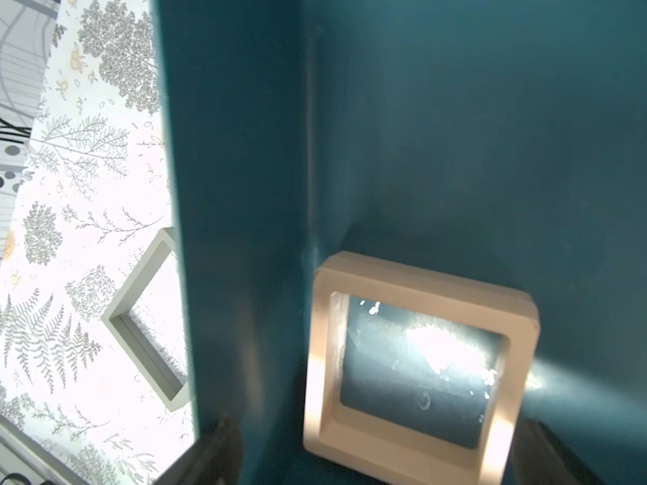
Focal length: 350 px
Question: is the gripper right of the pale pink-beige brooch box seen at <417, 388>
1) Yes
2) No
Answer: 2)

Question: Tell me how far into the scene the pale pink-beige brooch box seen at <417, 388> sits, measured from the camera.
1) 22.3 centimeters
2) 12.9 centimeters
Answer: 2)

